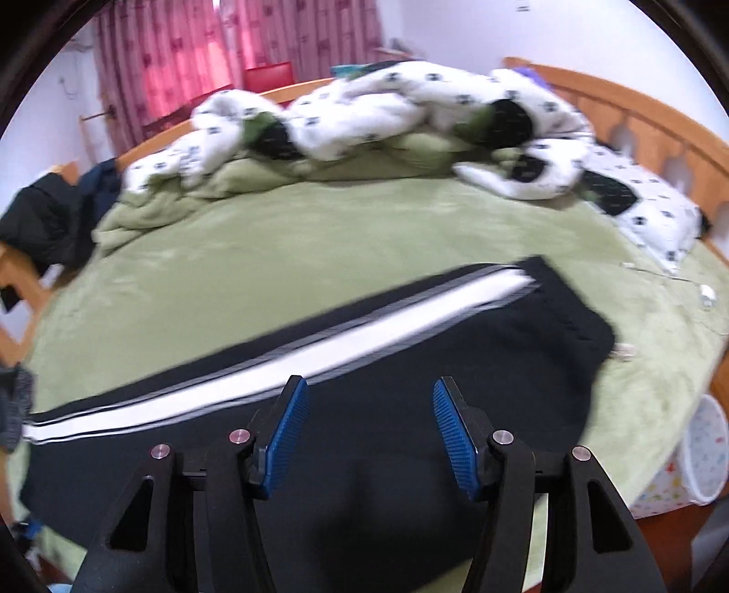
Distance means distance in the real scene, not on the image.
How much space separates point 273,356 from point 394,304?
136 mm

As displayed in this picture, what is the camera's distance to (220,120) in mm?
537

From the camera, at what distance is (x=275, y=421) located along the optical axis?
3.33 inches

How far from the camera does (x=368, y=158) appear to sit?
588mm

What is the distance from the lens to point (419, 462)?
196mm

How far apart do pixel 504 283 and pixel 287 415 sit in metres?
0.262

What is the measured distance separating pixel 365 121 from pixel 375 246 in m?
0.294

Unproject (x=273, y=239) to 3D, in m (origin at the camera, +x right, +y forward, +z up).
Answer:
(-0.171, 0.466, 0.127)

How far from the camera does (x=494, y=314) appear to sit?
10.30 inches

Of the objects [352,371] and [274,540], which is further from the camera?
[352,371]

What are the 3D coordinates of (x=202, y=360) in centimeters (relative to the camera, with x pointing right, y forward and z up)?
(-19.4, 28.1, -5.6)

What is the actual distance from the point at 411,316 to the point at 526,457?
0.221 m

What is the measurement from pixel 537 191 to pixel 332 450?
0.581 m

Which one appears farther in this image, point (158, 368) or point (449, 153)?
point (449, 153)

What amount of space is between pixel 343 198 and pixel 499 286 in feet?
1.300

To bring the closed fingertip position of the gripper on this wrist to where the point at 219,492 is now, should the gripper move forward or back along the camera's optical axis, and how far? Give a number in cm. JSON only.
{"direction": "back", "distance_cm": 7.8}

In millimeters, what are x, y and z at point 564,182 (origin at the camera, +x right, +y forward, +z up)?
(405, 438, 268)

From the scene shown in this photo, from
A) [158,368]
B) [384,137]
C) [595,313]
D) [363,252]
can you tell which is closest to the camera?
[595,313]

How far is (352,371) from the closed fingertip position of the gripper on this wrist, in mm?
133

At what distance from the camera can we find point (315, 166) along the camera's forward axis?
600mm

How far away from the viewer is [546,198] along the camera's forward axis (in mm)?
477

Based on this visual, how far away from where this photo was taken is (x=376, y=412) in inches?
9.18

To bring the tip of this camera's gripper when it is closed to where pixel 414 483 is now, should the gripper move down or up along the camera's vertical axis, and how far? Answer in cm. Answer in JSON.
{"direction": "down", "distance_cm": 9.5}

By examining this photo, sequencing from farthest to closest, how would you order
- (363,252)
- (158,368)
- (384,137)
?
(384,137) > (363,252) > (158,368)

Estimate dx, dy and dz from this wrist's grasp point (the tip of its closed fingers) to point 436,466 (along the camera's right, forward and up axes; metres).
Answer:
(0.050, 0.062, -0.084)

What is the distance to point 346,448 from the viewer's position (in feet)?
0.701

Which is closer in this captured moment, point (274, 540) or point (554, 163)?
point (274, 540)
